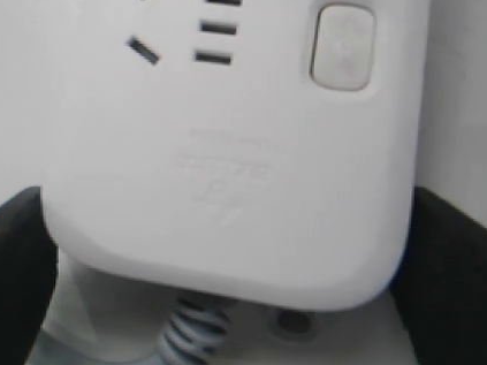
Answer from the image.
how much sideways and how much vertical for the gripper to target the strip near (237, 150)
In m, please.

right 0.001 / up 0.030

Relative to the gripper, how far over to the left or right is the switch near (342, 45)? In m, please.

right 0.019

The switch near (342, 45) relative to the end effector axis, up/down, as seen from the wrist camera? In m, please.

up 0.046

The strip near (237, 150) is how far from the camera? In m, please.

0.096

